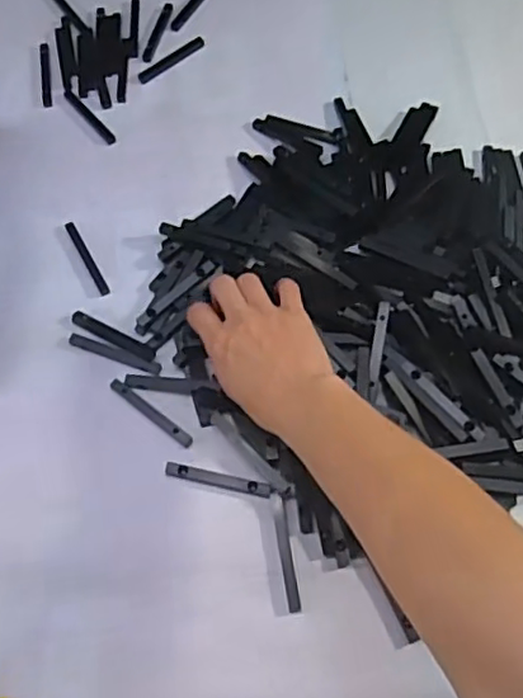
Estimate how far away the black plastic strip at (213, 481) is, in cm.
50.8
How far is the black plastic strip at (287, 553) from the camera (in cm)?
48.5
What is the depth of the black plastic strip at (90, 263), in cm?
60.0
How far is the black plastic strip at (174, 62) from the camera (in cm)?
69.6
